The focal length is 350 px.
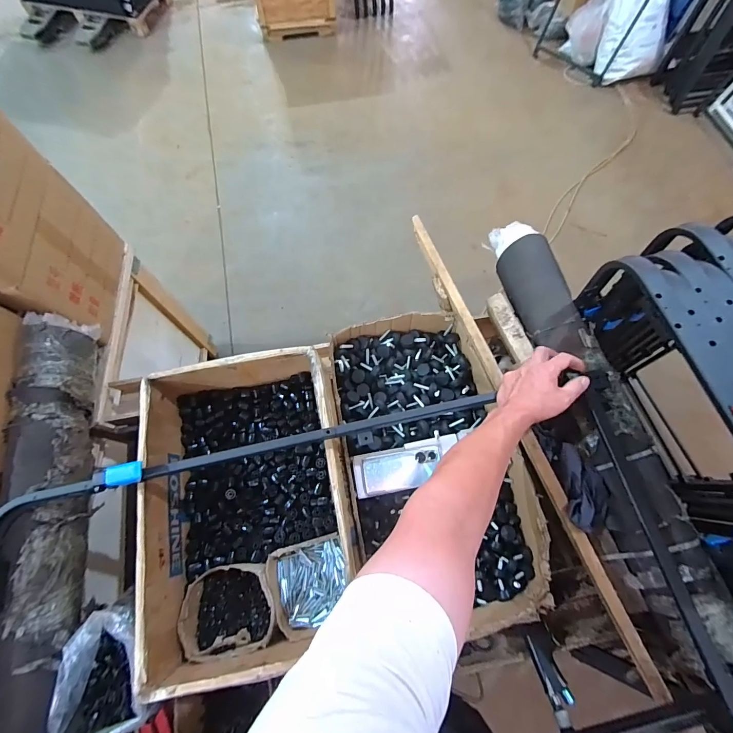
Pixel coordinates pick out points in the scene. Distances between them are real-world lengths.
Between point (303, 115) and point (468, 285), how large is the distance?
1.445m

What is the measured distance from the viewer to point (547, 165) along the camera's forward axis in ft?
6.338

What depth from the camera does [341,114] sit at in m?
2.121

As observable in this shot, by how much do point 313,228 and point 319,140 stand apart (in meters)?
0.597

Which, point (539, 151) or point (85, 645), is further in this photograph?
point (539, 151)

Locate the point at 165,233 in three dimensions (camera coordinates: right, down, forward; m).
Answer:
(-1.071, -0.710, 1.882)

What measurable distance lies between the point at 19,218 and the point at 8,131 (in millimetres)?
170

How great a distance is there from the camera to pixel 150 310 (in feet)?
3.800

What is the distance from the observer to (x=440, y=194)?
2.028 metres

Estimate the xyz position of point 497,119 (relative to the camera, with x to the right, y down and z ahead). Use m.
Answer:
(0.785, -1.479, 2.114)

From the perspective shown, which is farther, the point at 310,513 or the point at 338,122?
the point at 338,122

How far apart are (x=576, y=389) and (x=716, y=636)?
1.316 feet

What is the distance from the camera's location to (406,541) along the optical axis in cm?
34.2

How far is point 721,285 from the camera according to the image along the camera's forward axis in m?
0.514

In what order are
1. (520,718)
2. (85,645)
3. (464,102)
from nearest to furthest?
(85,645)
(520,718)
(464,102)

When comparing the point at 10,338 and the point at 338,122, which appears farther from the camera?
the point at 338,122

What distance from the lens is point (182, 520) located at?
0.713 meters

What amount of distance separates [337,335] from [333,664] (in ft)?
1.988

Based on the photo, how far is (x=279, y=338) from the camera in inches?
66.50

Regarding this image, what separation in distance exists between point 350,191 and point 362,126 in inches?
16.61

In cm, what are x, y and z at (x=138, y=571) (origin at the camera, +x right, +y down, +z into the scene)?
(-36.8, 33.0, 56.9)

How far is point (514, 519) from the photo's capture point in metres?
0.697

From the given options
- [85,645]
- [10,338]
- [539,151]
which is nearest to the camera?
[85,645]
